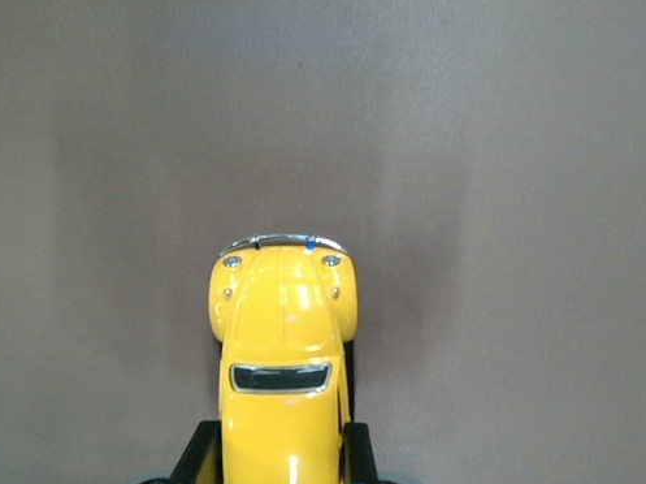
range to the spot at pixel (597,254)	16 cm
camera depth of the yellow beetle car	14 cm
est. distance the spot at pixel (420,50) to the spot at pixel (399,256)	7 cm
